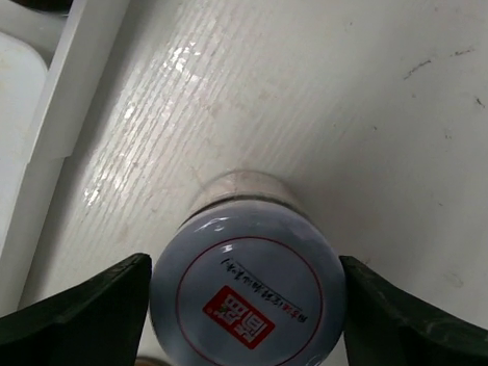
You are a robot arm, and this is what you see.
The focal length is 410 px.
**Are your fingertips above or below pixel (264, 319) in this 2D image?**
above

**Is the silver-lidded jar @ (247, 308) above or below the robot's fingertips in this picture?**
below

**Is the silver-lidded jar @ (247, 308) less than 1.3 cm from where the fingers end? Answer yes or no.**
no

